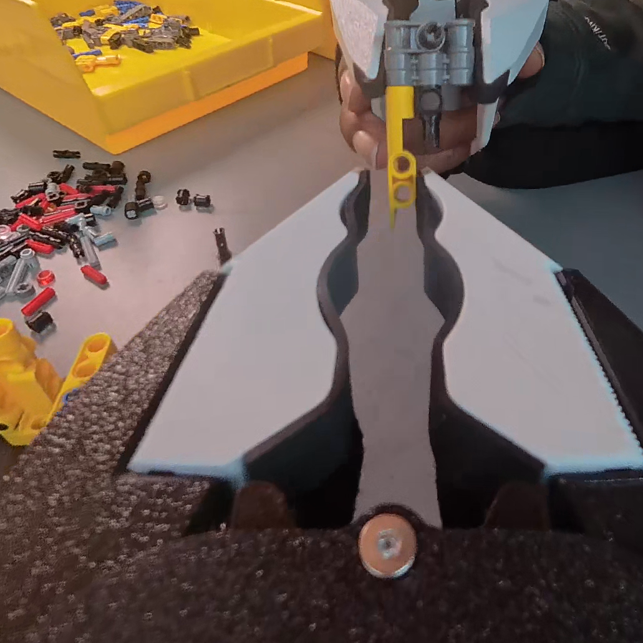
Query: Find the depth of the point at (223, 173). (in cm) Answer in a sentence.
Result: From the viewpoint of this photo, the point at (223, 173) is 33.2 cm away.
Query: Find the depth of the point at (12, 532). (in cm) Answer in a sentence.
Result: From the viewpoint of this photo, the point at (12, 532) is 6.8 cm away.
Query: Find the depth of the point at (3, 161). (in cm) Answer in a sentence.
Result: From the viewpoint of this photo, the point at (3, 161) is 35.3 cm away.
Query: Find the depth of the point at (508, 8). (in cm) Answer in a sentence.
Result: From the viewpoint of this photo, the point at (508, 8) is 12.7 cm away.
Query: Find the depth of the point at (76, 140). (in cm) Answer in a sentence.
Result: From the viewpoint of this photo, the point at (76, 140) is 36.7 cm away.
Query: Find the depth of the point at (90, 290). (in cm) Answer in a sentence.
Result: From the viewpoint of this photo, the point at (90, 290) is 27.4 cm away.
